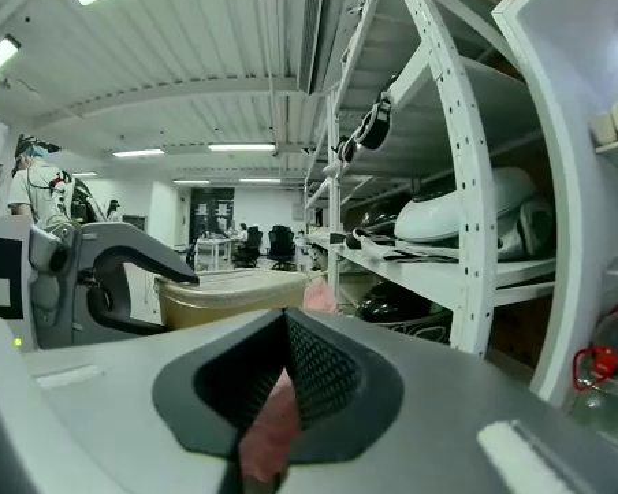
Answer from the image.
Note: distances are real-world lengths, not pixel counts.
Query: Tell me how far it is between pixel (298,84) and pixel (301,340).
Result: Approximately 251.9 centimetres
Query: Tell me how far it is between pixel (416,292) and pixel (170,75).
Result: Approximately 324.2 centimetres
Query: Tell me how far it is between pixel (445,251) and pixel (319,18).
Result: Approximately 177.8 centimetres
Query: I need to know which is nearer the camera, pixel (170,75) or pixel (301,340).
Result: Pixel (301,340)
